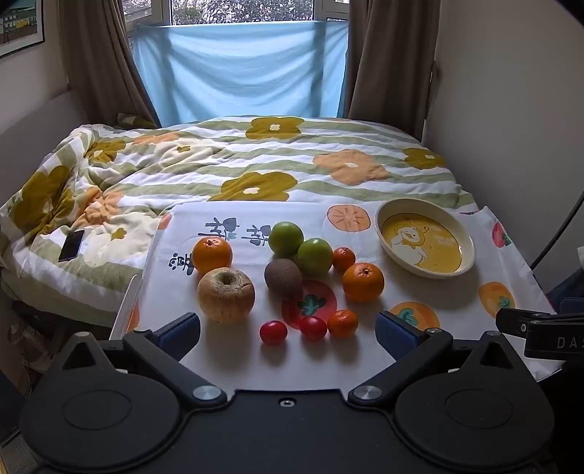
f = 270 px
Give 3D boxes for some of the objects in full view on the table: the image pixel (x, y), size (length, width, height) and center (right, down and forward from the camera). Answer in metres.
1. apple: [225, 295]; [0.064, 0.063, 0.062]; [-0.079, 0.082, 0.326] m
2. red cherry tomato: [273, 332]; [0.030, 0.026, 0.024]; [-0.022, 0.120, 0.316] m
3. orange fruit: [343, 323]; [0.038, 0.028, 0.028]; [0.062, 0.112, 0.325] m
4. red cherry tomato: [313, 328]; [0.034, 0.026, 0.022]; [0.026, 0.116, 0.323] m
5. orange fruit: [362, 282]; [0.053, 0.046, 0.043]; [0.096, 0.067, 0.364] m
6. brown kiwi: [283, 277]; [0.049, 0.047, 0.033]; [-0.013, 0.062, 0.370] m
7. green lime: [314, 256]; [0.049, 0.038, 0.047]; [0.032, 0.033, 0.393] m

